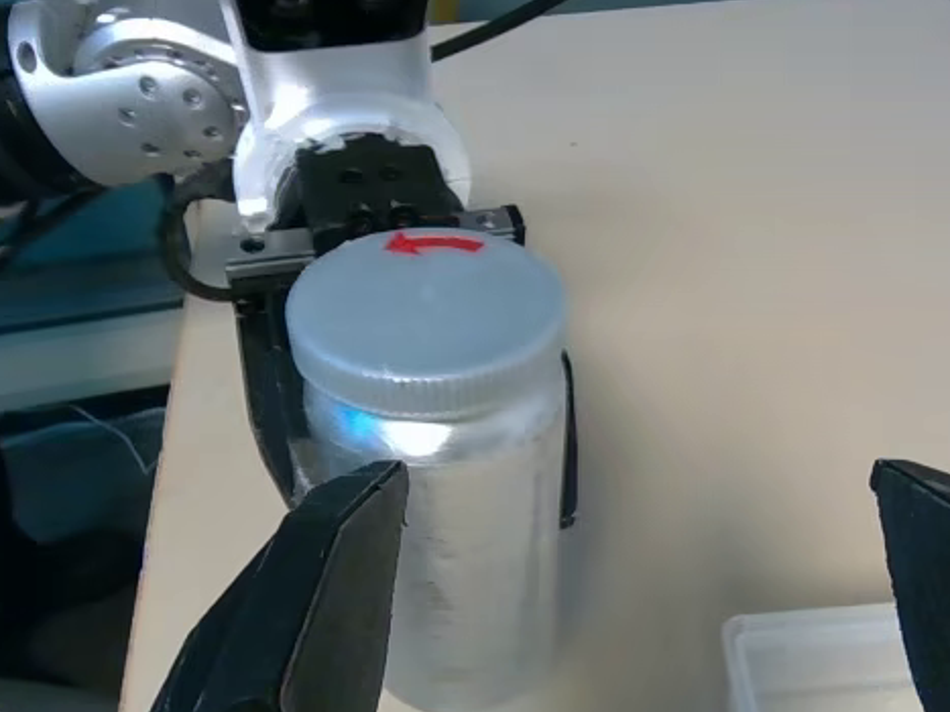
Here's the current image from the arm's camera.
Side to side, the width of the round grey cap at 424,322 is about 48 millimetres.
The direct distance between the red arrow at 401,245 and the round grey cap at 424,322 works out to 23 millimetres.
